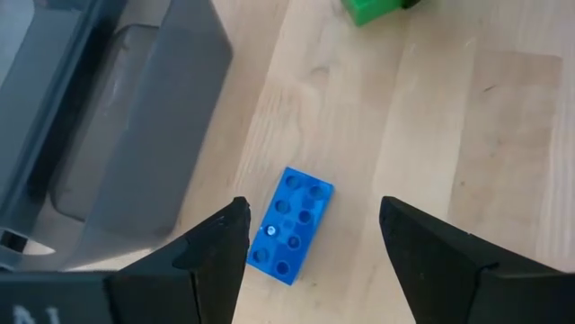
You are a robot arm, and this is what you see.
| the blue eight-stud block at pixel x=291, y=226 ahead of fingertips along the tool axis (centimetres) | 5.1 |
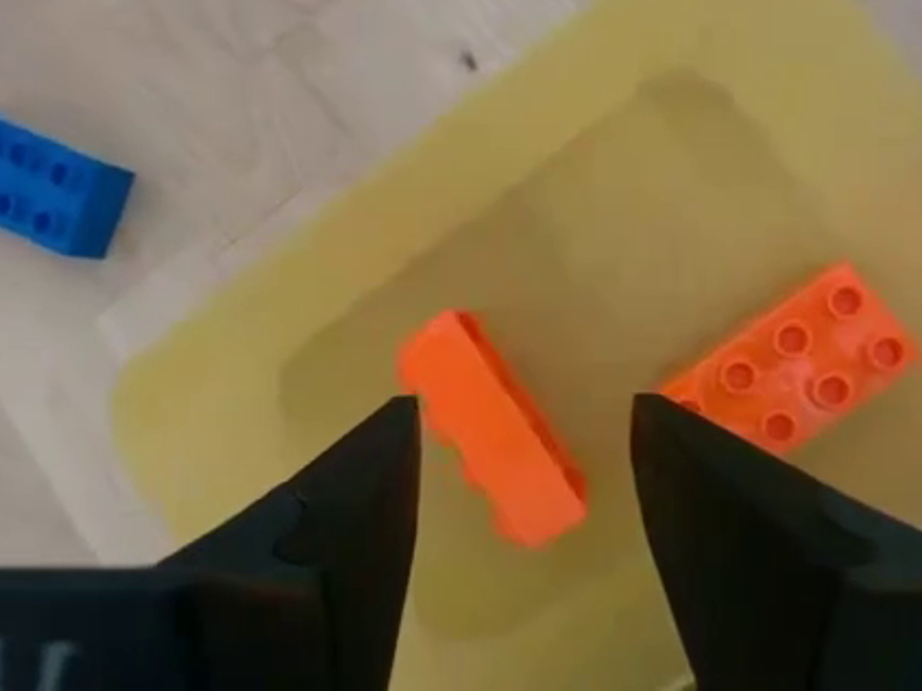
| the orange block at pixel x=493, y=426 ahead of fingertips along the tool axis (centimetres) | 6.4 |
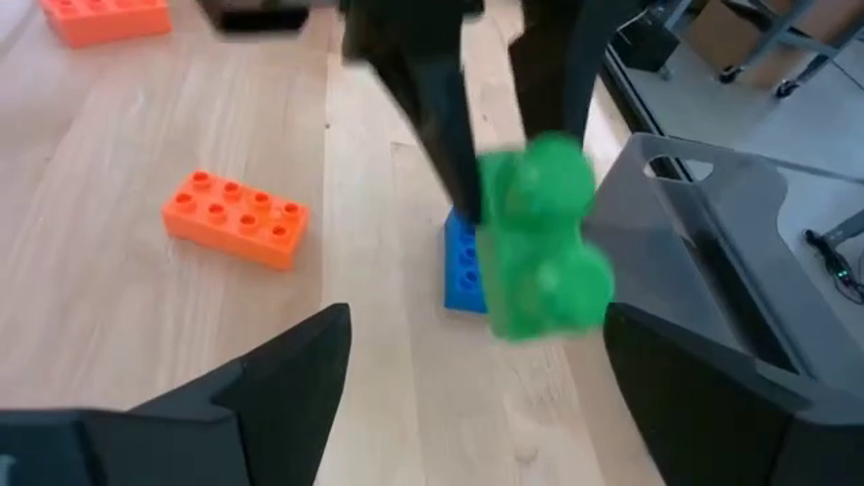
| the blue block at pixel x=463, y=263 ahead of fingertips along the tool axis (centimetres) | 13.3 |
